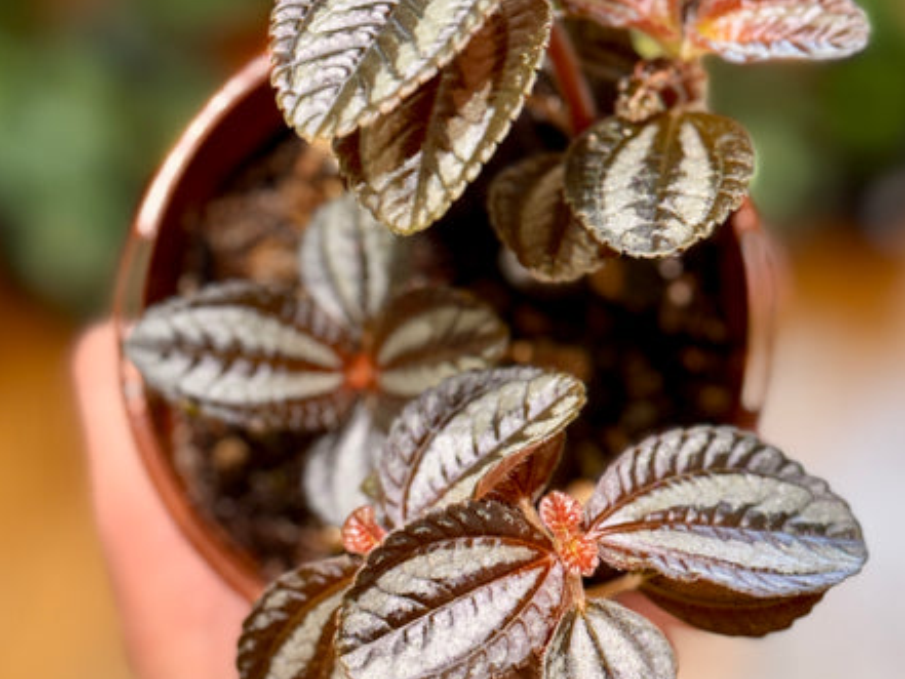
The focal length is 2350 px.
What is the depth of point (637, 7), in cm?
35.7
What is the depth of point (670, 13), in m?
0.358
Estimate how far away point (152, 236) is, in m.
0.391
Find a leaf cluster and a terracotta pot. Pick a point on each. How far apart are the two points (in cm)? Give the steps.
Leaf cluster: pixel (534, 577), depth ≈ 33.4 cm
Terracotta pot: pixel (220, 163), depth ≈ 40.6 cm
Gap across the image ≈ 8.2 cm
Depth gap = 40.6 - 33.4 = 7.2 cm
Distance = sqrt(gap across the image^2 + depth gap^2) = sqrt(8.2^2 + 7.2^2) = 10.9 cm
